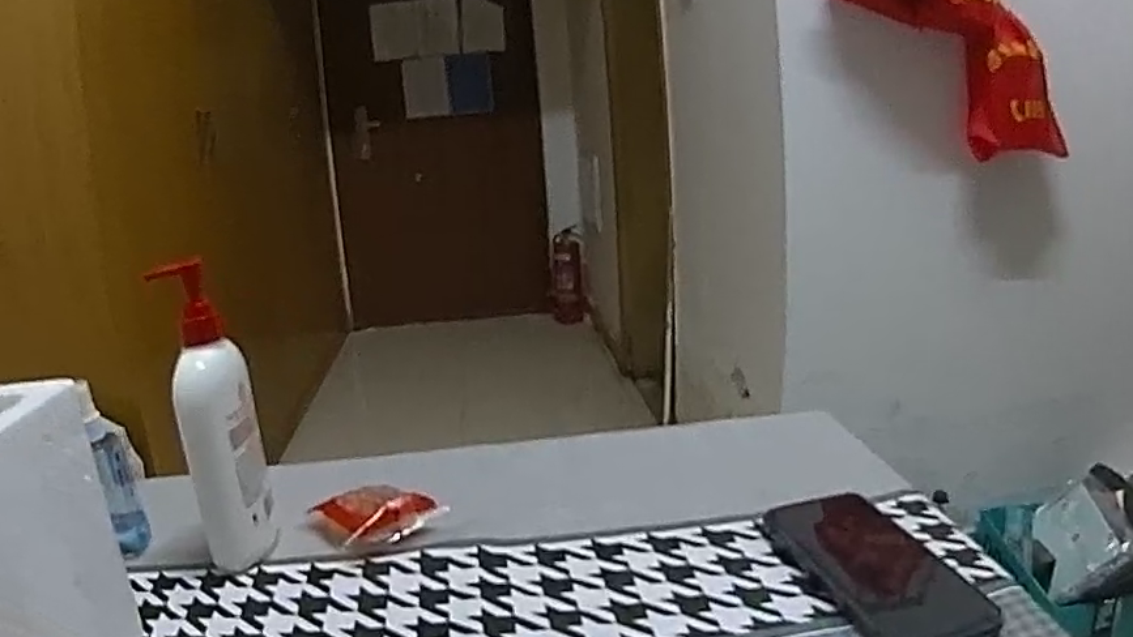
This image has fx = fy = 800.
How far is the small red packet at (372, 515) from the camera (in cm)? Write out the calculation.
Physical span: about 8.4 cm
Endpoints: (315, 527), (437, 503)
Apparent span = sqrt((437 - 315)^2 + (527 - 503)^2) = 124 px
Distance from the camera = focal length * physical span / apparent span = 800 * 8.4 / 124 = 54.2 cm
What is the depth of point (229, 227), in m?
2.196
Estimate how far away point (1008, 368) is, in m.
1.413
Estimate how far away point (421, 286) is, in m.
4.006
